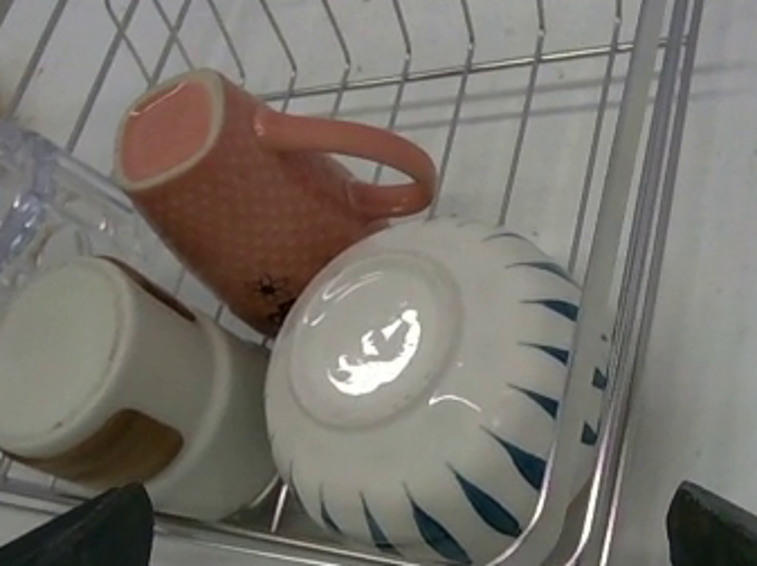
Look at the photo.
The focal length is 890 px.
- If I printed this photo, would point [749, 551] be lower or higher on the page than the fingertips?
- Point [749, 551] is lower in the photo.
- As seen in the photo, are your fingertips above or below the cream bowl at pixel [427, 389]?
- In the photo, the fingertips are below the cream bowl at pixel [427, 389].
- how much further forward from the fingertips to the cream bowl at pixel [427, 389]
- Still 64 millimeters.
